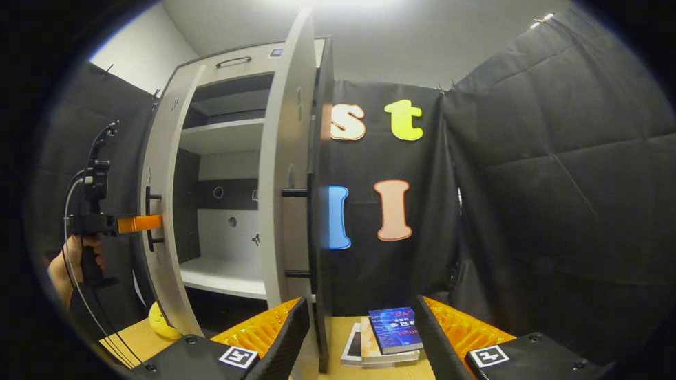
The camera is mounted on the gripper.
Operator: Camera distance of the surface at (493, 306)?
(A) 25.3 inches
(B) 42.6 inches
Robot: (A)
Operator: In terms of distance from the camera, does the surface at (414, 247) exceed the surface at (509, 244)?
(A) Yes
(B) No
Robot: (A)
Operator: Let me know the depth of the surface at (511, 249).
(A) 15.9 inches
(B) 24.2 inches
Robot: (B)
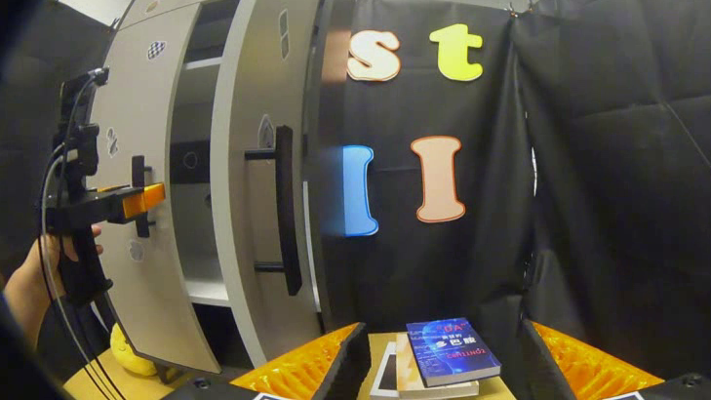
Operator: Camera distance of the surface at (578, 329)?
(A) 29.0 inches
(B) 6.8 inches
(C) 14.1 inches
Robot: (A)
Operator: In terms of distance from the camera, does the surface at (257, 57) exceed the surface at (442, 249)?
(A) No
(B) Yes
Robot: (A)
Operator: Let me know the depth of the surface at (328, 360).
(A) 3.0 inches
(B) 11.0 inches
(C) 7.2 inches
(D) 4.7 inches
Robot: (D)
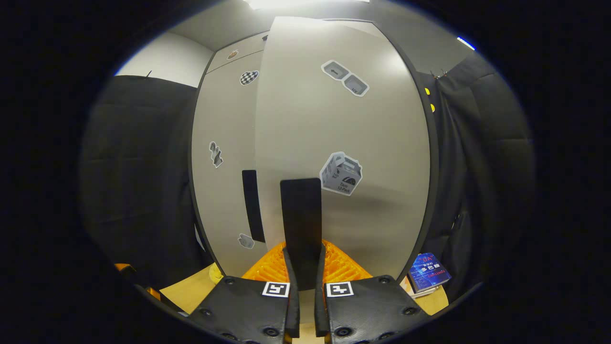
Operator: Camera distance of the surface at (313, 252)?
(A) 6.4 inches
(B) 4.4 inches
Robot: (B)
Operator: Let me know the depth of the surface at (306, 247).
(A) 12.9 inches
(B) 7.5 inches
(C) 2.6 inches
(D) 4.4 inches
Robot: (D)
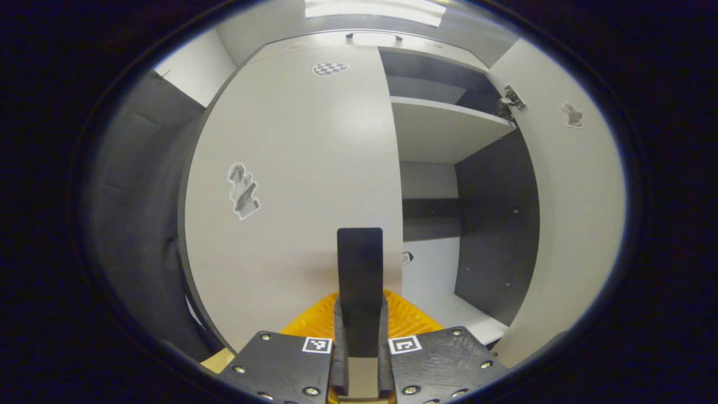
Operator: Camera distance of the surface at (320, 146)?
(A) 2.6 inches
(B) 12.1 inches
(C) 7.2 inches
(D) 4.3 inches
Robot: (C)
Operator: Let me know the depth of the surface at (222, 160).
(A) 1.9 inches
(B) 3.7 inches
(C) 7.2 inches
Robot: (C)
